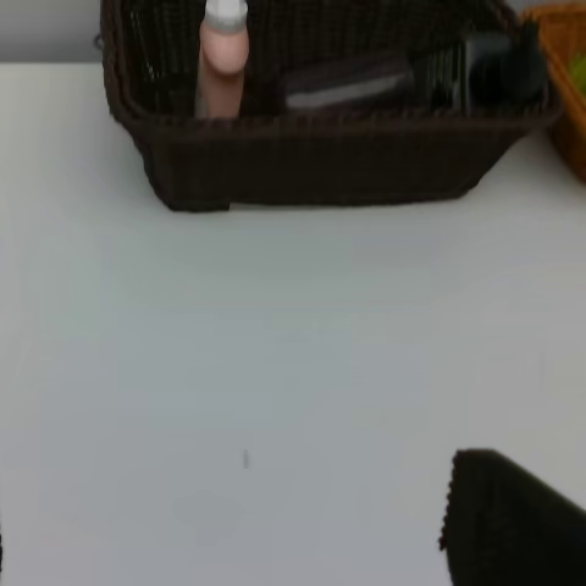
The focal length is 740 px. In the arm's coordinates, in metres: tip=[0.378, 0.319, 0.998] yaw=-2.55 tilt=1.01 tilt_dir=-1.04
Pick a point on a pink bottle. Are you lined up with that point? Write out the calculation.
Pink bottle: pixel (224, 29)
Where the gripper would land, going straight down: below the image
Offset right in the image ≈ 0.032 m
Offset up in the image ≈ 0.375 m
Image right, in the arm's axes = (cos(yaw), sin(yaw)) = (cos(-2.55), sin(-2.55)) = (-0.830, -0.558)
Image up, in the arm's axes = (-sin(yaw), cos(yaw)) = (0.558, -0.830)
Move = offset right × image right + offset up × image up = 0.032 × (-0.830, -0.558) + 0.375 × (0.558, -0.830) = (0.183, -0.329) m
Target = tip + move = (0.378, 0.319) + (0.183, -0.329) = (0.561, -0.010) m
Distance to move = √(0.183² + (-0.329)²) = 0.376 m
Lined up (within 0.02 m)? 0.376 ≥ 0.02, so no
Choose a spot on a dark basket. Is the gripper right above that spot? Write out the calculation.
Dark basket: pixel (375, 158)
Where the gripper would land, going straight down: below the image
Offset right in the image ≈ 0.136 m
Offset up in the image ≈ 0.311 m
Image right, in the arm's axes = (cos(yaw), sin(yaw)) = (cos(-2.55), sin(-2.55)) = (-0.830, -0.558)
Image up, in the arm's axes = (-sin(yaw), cos(yaw)) = (0.558, -0.830)
Move = offset right × image right + offset up × image up = 0.136 × (-0.830, -0.558) + 0.311 × (0.558, -0.830) = (0.061, -0.334) m
Target = tip + move = (0.378, 0.319) + (0.061, -0.334) = (0.439, -0.015) m
Distance to move = √(0.061² + (-0.334)²) = 0.340 m
Lined up (within 0.02 m)? 0.340 ≥ 0.02, so no
